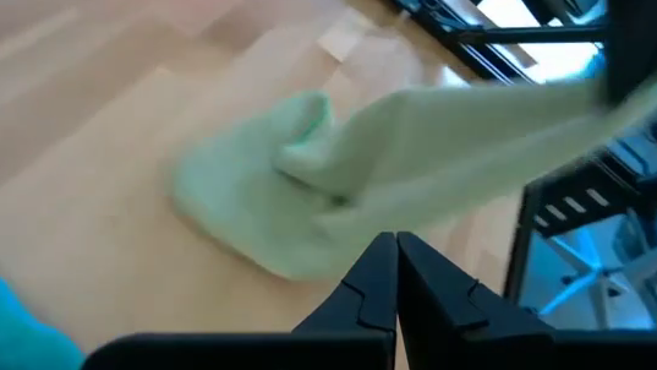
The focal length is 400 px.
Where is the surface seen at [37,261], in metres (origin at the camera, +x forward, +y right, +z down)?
(0.302, -0.214, 0.056)

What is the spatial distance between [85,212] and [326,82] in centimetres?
29.7

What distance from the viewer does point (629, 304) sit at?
176.1cm

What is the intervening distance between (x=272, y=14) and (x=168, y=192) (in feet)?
0.906

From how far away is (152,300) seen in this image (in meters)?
0.323

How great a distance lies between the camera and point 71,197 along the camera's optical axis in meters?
0.329

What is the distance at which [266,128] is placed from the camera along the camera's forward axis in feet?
1.396

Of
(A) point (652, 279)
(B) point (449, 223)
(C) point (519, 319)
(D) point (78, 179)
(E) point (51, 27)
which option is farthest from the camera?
(A) point (652, 279)

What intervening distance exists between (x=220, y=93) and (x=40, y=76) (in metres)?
0.152

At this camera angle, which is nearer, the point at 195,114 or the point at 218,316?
the point at 218,316

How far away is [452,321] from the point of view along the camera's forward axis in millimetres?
60

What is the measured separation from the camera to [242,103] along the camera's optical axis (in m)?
0.432

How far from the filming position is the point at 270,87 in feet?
1.500

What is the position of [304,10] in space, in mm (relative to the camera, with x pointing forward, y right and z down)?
(534, -32, -234)

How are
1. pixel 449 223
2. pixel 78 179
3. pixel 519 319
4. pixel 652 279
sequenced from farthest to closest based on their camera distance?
pixel 652 279 → pixel 449 223 → pixel 78 179 → pixel 519 319

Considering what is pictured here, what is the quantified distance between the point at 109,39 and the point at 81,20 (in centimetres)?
3.0

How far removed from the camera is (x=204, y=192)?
375 millimetres

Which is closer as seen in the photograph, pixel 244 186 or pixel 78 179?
pixel 78 179

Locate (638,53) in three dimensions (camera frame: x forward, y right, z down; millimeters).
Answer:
(164, 136, -58)

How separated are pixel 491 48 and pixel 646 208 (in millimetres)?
409

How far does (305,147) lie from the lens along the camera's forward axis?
404 mm

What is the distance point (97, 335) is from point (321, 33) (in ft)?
1.375

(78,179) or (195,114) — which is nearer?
(78,179)
